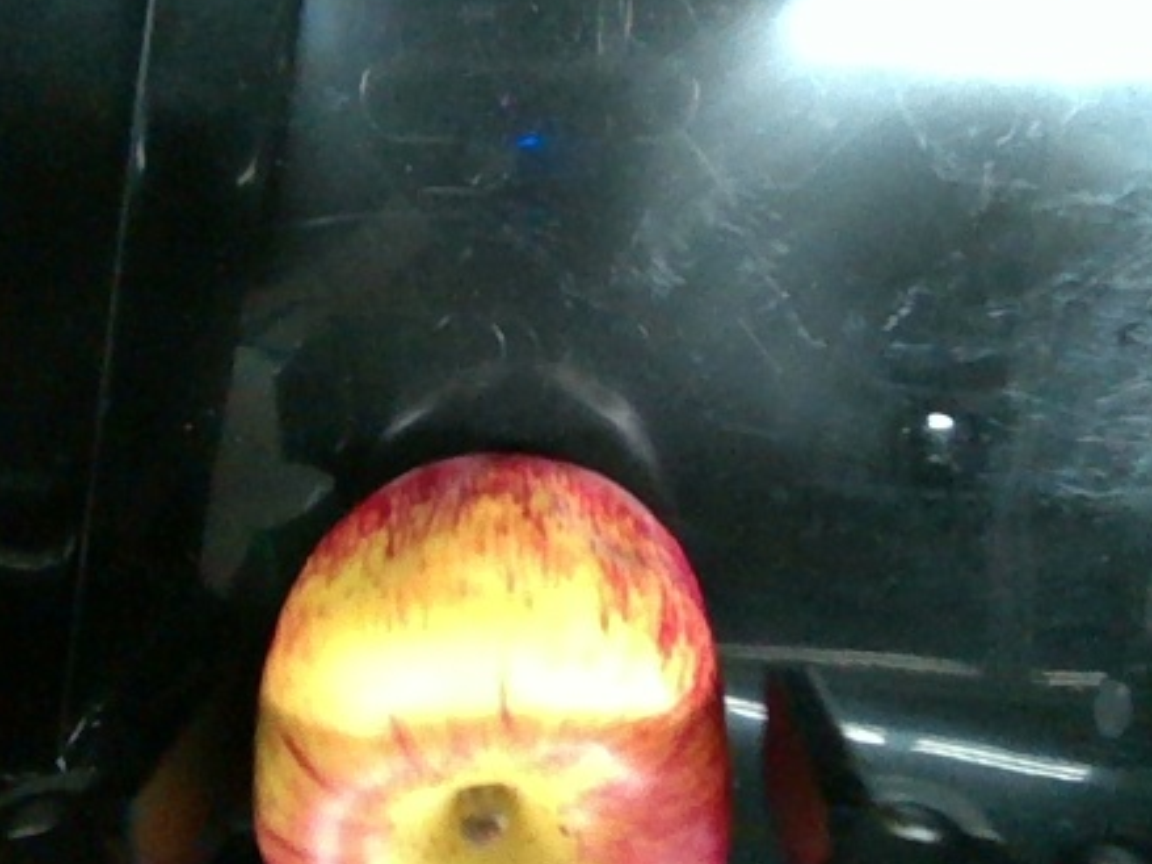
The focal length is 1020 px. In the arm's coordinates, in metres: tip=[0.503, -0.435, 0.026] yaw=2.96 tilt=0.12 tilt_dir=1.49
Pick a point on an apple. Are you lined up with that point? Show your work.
Apple: at (492, 731)
Spot straight below the gripper: (503, 732)
Error right in the picture ≈ 0.002 m
Error up in the picture ≈ 0.024 m
Picture right, in the arm's axes = (cos(yaw), sin(yaw)) = (cos(2.96), sin(2.96)) = (-0.984, 0.181)
Picture up, in the arm's axes = (-sin(yaw), cos(yaw)) = (-0.181, -0.984)
Move = error right * picture right + error up * picture up = 0.002 * (-0.984, 0.181) + 0.024 * (-0.181, -0.984) = (-0.006, -0.023) m
New position = tip + move = (0.503, -0.435) + (-0.006, -0.023) = (0.497, -0.458) m
Length of the move = sqrt((-0.006)^2 + (-0.023)^2) = 0.024 m
Lined up (within 0.02 m)? 0.024 >= 0.02, so no
